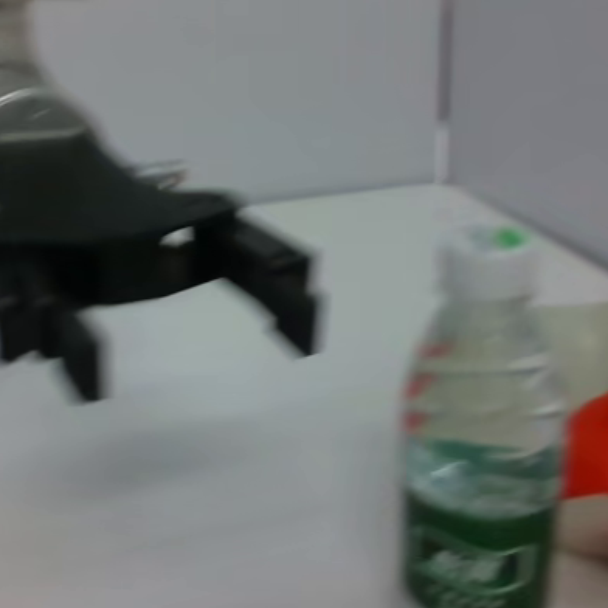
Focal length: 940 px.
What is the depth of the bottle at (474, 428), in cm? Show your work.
Real span ≈ 5.6 cm
Edges: (406, 427), (565, 430)
Span in the image = sqrt((565 - 406)^2 + (430 - 427)^2) = 159 px
Depth = focal length * real span / span in the image = 940 * 5.6 / 159 = 33.1 cm
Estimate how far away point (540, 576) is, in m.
0.350
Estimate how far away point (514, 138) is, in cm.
82.5
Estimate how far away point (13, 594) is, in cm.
42.0
